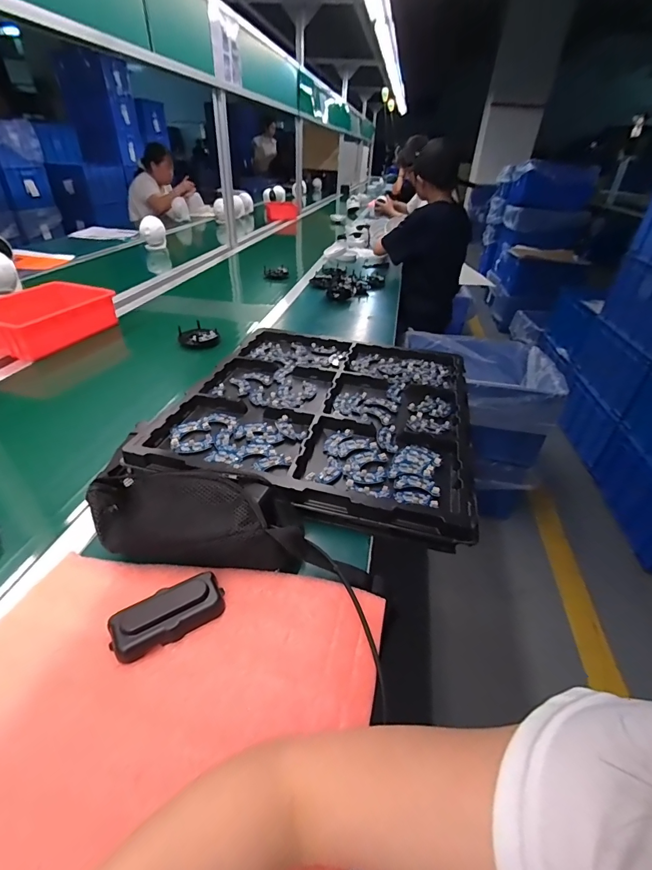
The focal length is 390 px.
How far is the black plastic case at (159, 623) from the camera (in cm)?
39.3
